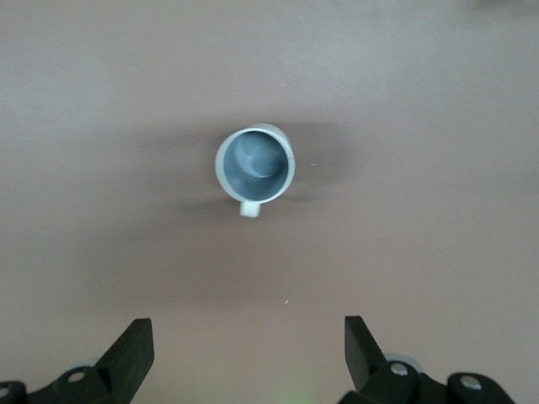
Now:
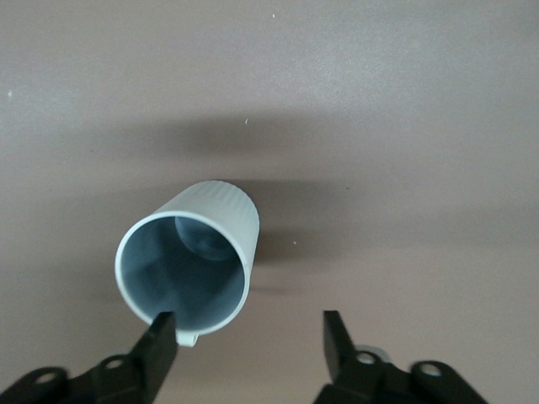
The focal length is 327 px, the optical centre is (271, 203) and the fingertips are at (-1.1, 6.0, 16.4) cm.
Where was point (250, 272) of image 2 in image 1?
[292, 164]
